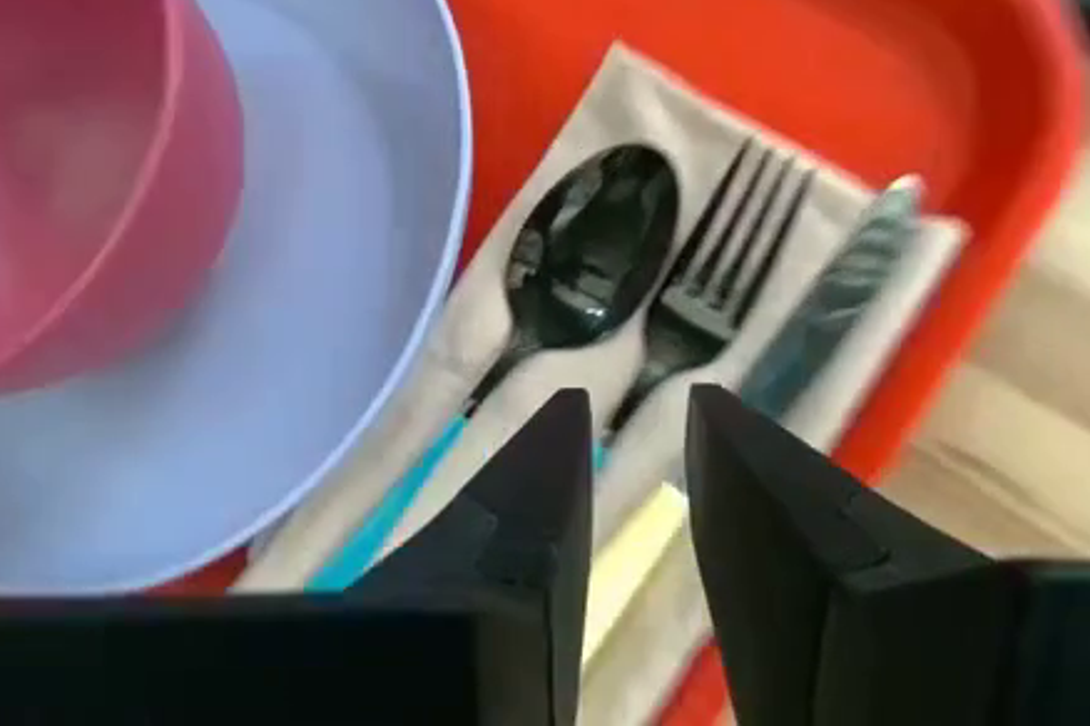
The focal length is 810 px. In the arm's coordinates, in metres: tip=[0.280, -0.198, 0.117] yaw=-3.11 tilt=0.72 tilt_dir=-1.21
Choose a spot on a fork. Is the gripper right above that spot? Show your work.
Fork: at (727, 239)
Where the gripper would land: (720, 482)
Gap right in the picture ~ 0.007 m
Gap up in the picture ~ 0.066 m
Picture right, in the arm's axes = (cos(yaw), sin(yaw)) = (cos(-3.11), sin(-3.11)) = (-1.000, -0.032)
Picture up, in the arm's axes = (-sin(yaw), cos(yaw)) = (0.032, -1.000)
Move = gap right * picture right + gap up * picture up = 0.007 * (-1.000, -0.032) + 0.066 * (0.032, -1.000) = (-0.005, -0.066) m
New position = tip + move = (0.280, -0.198) + (-0.005, -0.066) = (0.275, -0.264) m
Length of the move = sqrt((-0.005)**2 + (-0.066)**2) = 0.066 m
Lined up (within 0.02 m)? 0.066 >= 0.02, so no
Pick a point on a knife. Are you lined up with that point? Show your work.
Knife: at (839, 292)
Where the gripper would land: (720, 482)
Gap right in the picture ~ 0.036 m
Gap up in the picture ~ 0.048 m
Picture right, in the arm's axes = (cos(yaw), sin(yaw)) = (cos(-3.11), sin(-3.11)) = (-1.000, -0.032)
Picture up, in the arm's axes = (-sin(yaw), cos(yaw)) = (0.032, -1.000)
Move = gap right * picture right + gap up * picture up = 0.036 * (-1.000, -0.032) + 0.048 * (0.032, -1.000) = (-0.034, -0.049) m
New position = tip + move = (0.280, -0.198) + (-0.034, -0.049) = (0.246, -0.247) m
Length of the move = sqrt((-0.034)**2 + (-0.049)**2) = 0.060 m
Lined up (within 0.02 m)? 0.060 >= 0.02, so no
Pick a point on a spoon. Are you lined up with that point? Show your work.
Spoon: at (593, 257)
Where the gripper would land: (720, 482)
Gap right in the picture ~ -0.028 m
Gap up in the picture ~ 0.059 m
Picture right, in the arm's axes = (cos(yaw), sin(yaw)) = (cos(-3.11), sin(-3.11)) = (-1.000, -0.032)
Picture up, in the arm's axes = (-sin(yaw), cos(yaw)) = (0.032, -1.000)
Move = gap right * picture right + gap up * picture up = -0.028 * (-1.000, -0.032) + 0.059 * (0.032, -1.000) = (0.030, -0.058) m
New position = tip + move = (0.280, -0.198) + (0.030, -0.058) = (0.310, -0.256) m
Length of the move = sqrt(0.030**2 + (-0.058)**2) = 0.065 m
Lined up (within 0.02 m)? 0.065 >= 0.02, so no
